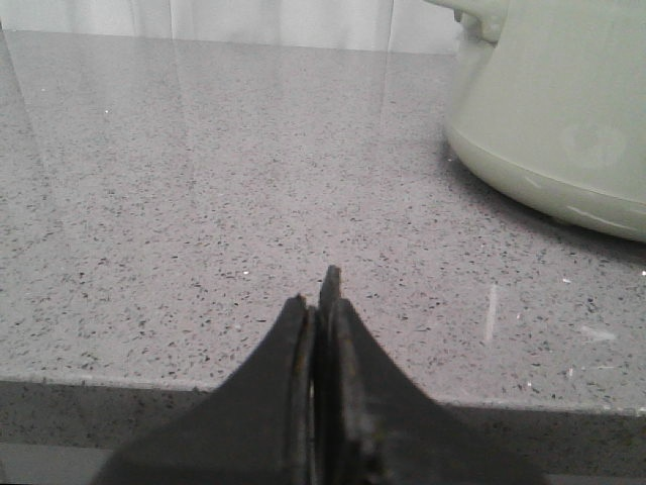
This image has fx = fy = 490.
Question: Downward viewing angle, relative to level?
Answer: 32°

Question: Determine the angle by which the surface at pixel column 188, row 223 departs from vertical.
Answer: 90°

